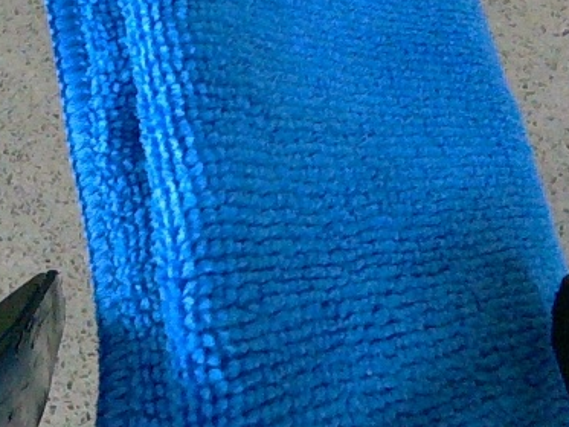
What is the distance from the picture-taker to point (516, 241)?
0.370 feet

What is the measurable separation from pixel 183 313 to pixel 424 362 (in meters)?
0.039

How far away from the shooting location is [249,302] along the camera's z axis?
0.251 ft

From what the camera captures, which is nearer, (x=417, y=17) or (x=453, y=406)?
(x=453, y=406)

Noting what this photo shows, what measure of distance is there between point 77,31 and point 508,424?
0.298ft

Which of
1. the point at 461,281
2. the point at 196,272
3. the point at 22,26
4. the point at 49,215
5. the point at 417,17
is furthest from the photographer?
the point at 22,26

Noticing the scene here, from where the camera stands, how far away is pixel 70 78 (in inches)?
3.63

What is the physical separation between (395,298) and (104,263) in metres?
0.043

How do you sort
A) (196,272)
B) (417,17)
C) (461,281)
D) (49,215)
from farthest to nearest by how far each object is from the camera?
(49,215)
(417,17)
(461,281)
(196,272)

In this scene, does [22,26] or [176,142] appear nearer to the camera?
[176,142]

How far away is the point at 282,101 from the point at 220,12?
0.65 inches

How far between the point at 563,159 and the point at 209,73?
20.7 centimetres

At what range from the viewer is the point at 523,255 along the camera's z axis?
113 mm

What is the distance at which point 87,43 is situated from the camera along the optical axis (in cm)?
9.3

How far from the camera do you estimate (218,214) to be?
0.078 metres

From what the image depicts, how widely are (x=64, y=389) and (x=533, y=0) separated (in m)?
0.256

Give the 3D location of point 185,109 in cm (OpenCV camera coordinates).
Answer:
(-1.3, -1.4, 8.1)

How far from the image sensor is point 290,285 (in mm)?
82

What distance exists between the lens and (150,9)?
0.281 feet

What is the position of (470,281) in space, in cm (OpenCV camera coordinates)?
(3.0, 1.1, 10.3)

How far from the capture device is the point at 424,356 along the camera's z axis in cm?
9.2

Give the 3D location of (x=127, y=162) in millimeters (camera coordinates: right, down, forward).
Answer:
(-23, -7, 87)
